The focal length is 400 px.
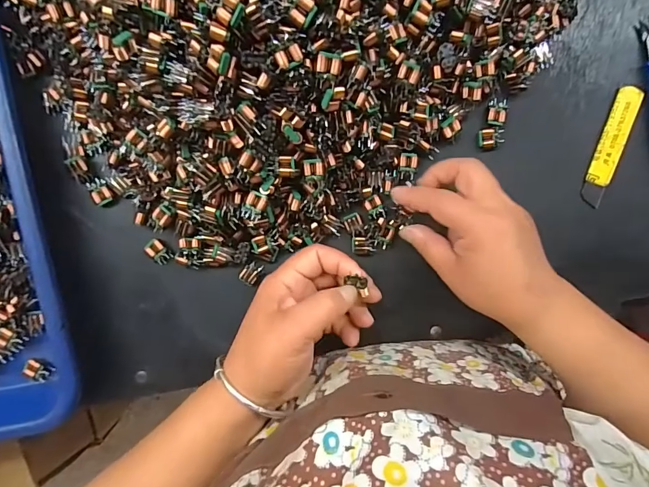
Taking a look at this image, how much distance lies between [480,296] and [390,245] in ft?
0.30

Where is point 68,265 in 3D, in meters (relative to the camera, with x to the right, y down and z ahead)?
(-0.195, 0.018, 0.325)

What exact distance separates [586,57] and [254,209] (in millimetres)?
292

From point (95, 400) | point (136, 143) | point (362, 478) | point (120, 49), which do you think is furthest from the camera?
point (95, 400)

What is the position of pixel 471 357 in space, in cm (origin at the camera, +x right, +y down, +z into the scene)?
(11.2, 8.7, 29.4)

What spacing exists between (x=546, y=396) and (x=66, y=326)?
0.34 metres

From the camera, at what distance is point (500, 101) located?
316mm

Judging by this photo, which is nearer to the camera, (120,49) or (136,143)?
(120,49)

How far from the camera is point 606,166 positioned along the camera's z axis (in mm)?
319

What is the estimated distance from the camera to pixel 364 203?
0.33 metres

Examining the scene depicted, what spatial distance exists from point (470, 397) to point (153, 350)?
0.26 m

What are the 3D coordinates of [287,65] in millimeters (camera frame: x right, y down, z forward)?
(-20, -103, 240)

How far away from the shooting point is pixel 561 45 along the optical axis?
1.045 feet

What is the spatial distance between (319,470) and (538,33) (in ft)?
1.11

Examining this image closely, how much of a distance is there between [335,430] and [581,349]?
180 mm

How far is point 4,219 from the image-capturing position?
0.32 meters

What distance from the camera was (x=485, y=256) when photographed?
0.850 ft

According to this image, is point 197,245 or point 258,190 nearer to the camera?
point 258,190

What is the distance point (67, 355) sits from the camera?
1.046 feet

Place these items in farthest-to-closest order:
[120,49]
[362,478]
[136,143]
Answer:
[136,143], [120,49], [362,478]

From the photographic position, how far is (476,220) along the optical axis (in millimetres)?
261

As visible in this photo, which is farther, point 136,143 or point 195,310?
point 195,310

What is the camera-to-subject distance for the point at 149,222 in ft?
1.06
